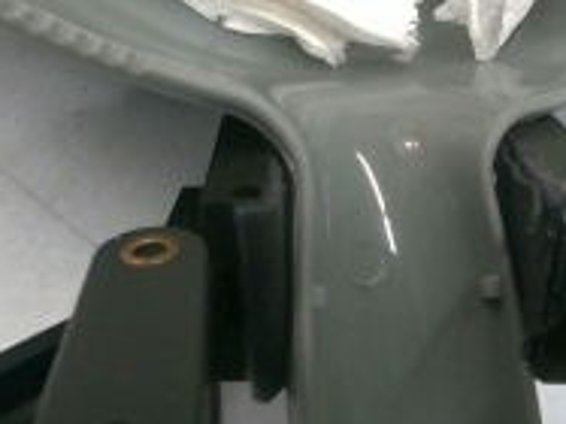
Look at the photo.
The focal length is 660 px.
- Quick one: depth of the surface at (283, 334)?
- 8.4 cm
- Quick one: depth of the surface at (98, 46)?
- 8.6 cm
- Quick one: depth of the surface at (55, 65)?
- 11.2 cm
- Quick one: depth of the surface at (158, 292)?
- 7.1 cm
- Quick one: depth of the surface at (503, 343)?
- 8.1 cm
